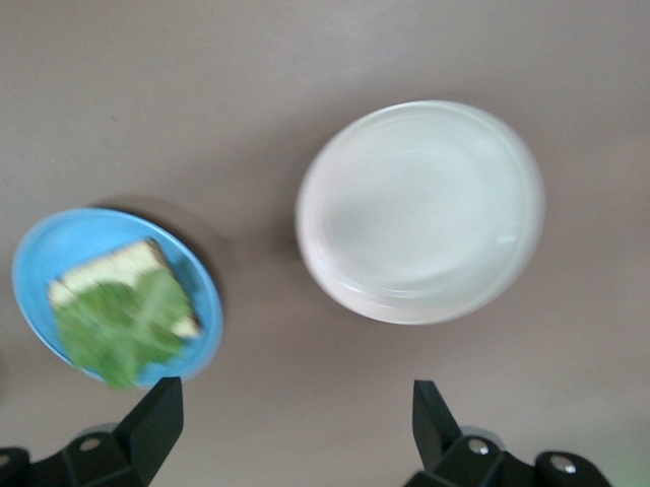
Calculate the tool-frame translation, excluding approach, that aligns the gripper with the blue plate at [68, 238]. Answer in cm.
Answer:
22.7 cm left / 4.2 cm up
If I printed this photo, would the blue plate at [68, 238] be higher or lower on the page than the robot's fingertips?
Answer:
higher
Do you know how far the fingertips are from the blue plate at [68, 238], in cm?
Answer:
~30.8 cm
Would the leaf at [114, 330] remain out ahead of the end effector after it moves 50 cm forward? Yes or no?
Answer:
no
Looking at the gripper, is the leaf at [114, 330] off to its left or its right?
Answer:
left
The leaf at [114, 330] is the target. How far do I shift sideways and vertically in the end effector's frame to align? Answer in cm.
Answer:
19.6 cm left / 4.9 cm down
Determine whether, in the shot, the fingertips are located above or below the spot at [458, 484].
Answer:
above
